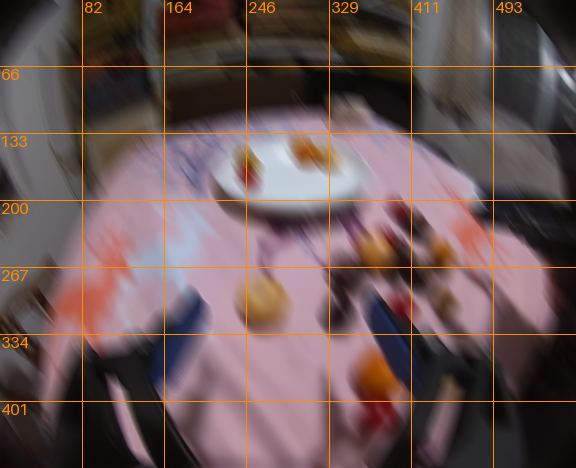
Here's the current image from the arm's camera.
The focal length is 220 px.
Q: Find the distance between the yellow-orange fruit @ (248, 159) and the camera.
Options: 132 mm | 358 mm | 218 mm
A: 358 mm
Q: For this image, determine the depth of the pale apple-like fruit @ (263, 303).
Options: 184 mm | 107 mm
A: 184 mm
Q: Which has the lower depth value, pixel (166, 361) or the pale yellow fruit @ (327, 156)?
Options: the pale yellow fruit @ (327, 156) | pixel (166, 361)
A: pixel (166, 361)
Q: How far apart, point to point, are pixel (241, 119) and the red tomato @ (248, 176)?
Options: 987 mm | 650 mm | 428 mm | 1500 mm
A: 428 mm
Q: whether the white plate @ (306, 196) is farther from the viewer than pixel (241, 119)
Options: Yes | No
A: No
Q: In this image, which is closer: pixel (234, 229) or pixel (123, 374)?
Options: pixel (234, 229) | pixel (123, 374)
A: pixel (123, 374)
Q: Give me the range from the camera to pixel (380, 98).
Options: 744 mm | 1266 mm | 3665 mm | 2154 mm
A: 1266 mm
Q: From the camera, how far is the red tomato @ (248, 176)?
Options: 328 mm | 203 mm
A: 328 mm
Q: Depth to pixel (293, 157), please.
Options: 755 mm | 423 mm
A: 423 mm
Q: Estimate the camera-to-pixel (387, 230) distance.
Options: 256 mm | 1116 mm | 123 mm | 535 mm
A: 256 mm
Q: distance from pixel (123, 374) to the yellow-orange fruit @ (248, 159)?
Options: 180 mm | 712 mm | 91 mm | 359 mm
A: 359 mm
